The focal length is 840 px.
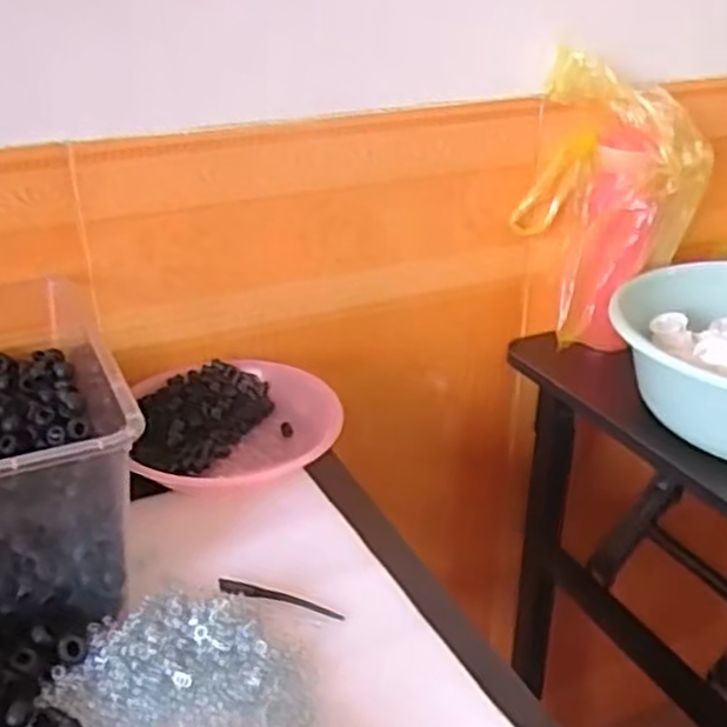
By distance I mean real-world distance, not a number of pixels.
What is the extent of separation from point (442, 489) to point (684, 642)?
1.420 ft

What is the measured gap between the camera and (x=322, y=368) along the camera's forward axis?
0.838 metres

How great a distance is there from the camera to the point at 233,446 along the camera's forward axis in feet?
2.267

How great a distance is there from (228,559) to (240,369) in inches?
8.58

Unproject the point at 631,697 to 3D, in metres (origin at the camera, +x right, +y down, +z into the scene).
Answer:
(0.398, 0.497, 1.267)

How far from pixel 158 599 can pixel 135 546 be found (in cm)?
7.2

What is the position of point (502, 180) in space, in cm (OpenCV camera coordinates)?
(13.7, -18.0, 84.0)

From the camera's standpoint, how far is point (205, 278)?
0.726 metres

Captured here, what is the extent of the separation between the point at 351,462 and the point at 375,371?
11.0 cm

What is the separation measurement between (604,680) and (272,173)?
955 millimetres

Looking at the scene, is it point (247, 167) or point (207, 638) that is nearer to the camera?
point (207, 638)

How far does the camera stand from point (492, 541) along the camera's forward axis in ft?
3.463

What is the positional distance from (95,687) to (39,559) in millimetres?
80

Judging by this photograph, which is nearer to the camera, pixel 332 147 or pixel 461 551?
pixel 332 147

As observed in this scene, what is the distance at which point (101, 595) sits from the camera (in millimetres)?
498

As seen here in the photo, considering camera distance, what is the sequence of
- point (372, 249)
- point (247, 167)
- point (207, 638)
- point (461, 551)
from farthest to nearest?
point (461, 551), point (372, 249), point (247, 167), point (207, 638)

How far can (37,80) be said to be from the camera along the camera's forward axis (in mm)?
779

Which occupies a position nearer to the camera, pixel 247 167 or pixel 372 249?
pixel 247 167

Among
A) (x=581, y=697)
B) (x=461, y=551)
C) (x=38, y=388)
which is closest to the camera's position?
(x=38, y=388)

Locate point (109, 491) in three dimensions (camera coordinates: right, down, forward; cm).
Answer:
(-15.1, 7.6, 49.4)

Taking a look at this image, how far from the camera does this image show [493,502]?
3.395 feet

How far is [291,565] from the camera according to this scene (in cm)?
57.4

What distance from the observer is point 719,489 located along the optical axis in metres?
0.755
